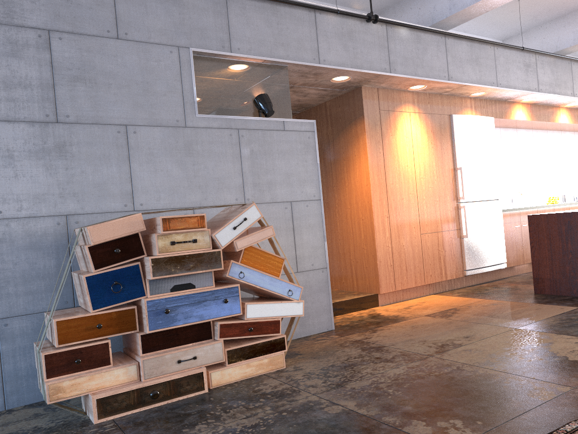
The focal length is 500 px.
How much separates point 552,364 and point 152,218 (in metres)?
2.92

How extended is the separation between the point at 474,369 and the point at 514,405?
2.20 feet

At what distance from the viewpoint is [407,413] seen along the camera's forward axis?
278 centimetres

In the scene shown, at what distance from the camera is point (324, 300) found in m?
5.07

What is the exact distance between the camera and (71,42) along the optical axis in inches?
151

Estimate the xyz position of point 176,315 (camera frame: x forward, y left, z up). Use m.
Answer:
(3.45, 0.92, -0.60)

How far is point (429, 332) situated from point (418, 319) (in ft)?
2.01

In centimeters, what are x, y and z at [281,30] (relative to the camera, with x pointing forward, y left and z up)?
(491, 29, 194)

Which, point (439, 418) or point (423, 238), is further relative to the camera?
point (423, 238)

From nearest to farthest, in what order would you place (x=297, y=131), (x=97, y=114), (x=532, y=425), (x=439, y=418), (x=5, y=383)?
(x=532, y=425)
(x=439, y=418)
(x=5, y=383)
(x=97, y=114)
(x=297, y=131)

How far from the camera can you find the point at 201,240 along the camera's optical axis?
11.7ft

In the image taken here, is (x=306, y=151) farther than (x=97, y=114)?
Yes

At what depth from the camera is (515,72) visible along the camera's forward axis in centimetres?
710

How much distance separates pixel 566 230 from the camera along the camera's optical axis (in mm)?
5705

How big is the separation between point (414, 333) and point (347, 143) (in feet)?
9.05

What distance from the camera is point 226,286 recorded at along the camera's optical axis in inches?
144

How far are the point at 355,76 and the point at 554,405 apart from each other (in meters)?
4.08

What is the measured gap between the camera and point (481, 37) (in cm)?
840

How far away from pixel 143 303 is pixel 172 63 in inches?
83.7

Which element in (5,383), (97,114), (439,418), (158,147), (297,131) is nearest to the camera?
(439,418)

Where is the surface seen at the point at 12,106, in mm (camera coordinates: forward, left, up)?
(3594, 2141, 872)

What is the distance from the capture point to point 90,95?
3.90m
